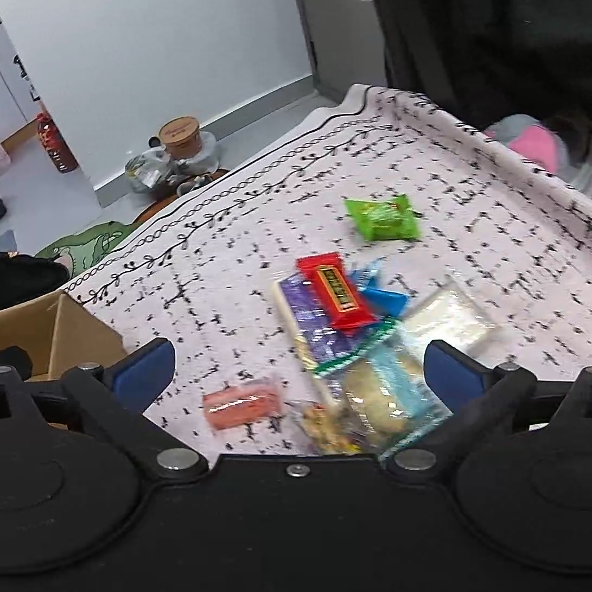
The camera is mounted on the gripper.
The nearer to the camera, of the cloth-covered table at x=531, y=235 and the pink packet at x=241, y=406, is the pink packet.
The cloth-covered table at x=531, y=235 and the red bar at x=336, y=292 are 6.9 inches apart.
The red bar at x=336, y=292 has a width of 1.0 inches.
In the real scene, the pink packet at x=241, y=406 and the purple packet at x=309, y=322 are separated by 3.0 inches, point to point.
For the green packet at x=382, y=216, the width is 1.3 inches.
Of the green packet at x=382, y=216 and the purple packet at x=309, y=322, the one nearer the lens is the purple packet.
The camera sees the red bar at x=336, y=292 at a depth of 10.5 inches.
